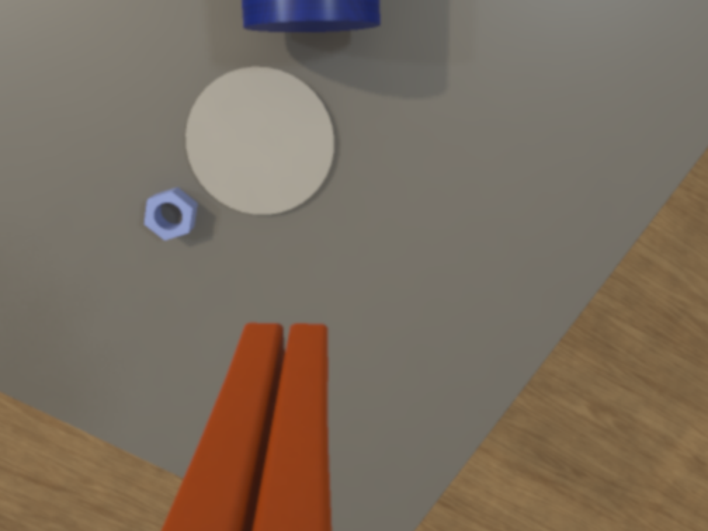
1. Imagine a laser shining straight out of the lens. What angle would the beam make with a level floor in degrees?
70
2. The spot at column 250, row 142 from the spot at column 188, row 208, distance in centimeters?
5.2
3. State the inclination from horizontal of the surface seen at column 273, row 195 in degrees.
0
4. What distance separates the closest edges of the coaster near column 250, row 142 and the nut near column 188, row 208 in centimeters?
1.1
